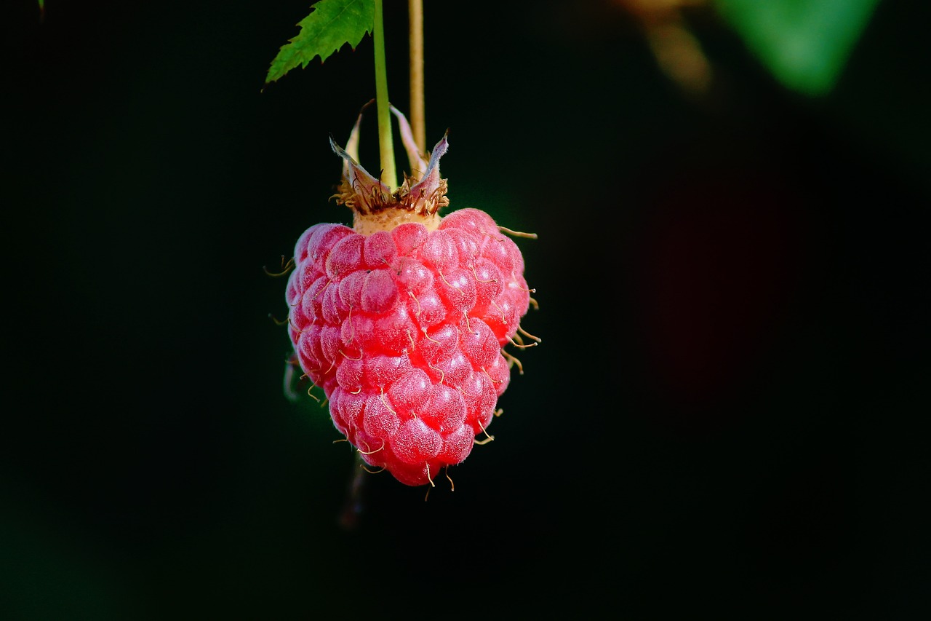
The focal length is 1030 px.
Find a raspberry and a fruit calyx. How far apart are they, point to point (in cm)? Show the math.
Raspberry: pixel (406, 318), depth ≈ 8.4 cm
Fruit calyx: pixel (388, 199), depth ≈ 8.6 cm
Gap in the image plane ≈ 1.0 cm
Depth gap = 8.6 − 8.4 = 0.2 cm
Straight-line distance = √(gap in the image plane² + depth gap²) = √(1.0² + 0.2²) = 1.0 cm
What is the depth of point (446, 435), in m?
0.086
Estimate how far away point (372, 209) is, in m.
0.087
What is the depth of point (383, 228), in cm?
8.8
